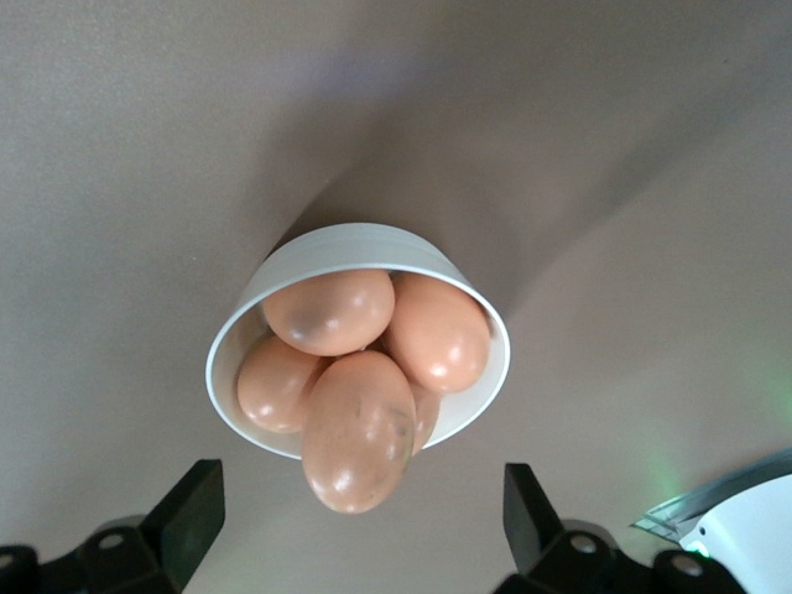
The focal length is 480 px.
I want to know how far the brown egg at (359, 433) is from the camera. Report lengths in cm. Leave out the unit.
16.8
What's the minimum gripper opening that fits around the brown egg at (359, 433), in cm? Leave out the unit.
4.0
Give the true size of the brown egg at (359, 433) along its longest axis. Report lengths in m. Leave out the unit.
0.058
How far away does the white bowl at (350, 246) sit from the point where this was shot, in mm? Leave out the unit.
169
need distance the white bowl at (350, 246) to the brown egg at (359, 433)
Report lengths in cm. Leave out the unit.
6.6
